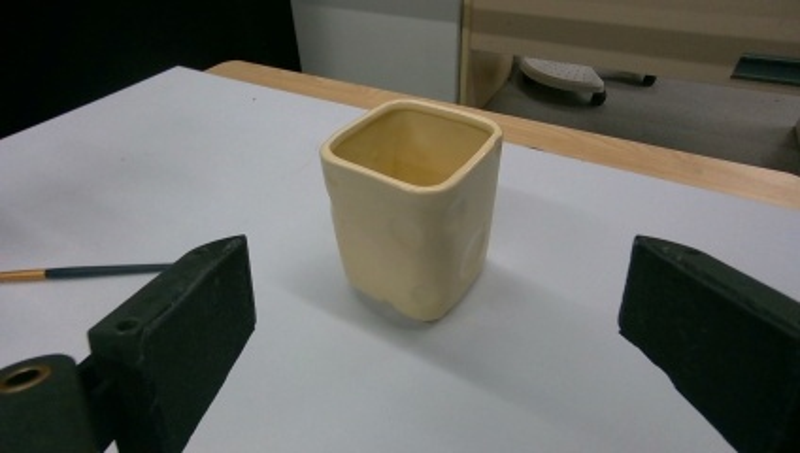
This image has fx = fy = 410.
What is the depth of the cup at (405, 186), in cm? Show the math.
Physical size ≈ 12.7 cm
Opposite edges: (390, 304), (417, 100)
Size in the image = √((417 − 390)² + (304 − 100)²) = 206 px
Depth = focal length × physical size ÷ size in the image = 410 × 12.7 ÷ 206 = 25.3 cm
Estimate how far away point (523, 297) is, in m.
0.27
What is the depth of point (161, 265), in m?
0.31
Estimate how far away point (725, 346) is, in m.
0.07
